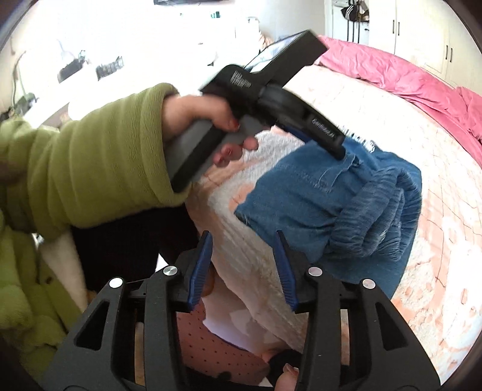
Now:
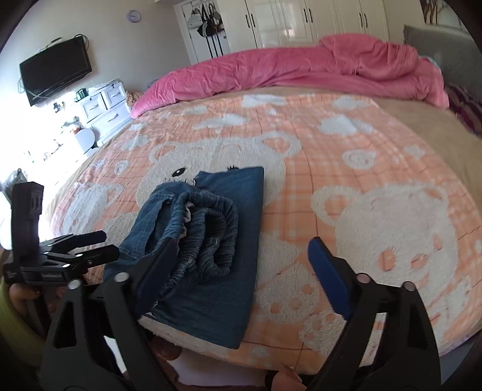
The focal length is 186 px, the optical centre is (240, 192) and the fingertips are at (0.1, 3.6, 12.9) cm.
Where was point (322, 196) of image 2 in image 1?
[447, 223]
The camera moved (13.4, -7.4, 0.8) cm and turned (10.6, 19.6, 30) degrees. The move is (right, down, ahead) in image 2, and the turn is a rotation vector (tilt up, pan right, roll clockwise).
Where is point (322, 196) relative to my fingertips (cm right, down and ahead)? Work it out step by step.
In image 1: (447, 223)
Lens distortion: too large to triangulate
Depth: about 23.4 cm
Right of the camera: about 11.0 cm
Down from the camera: about 0.6 cm
Offset = (right, down, depth) - fingertips = (11.0, 0.6, 23.4) - (0.1, 3.6, 12.9) = (10.9, -3.0, 10.5) cm
Between the fingers? no
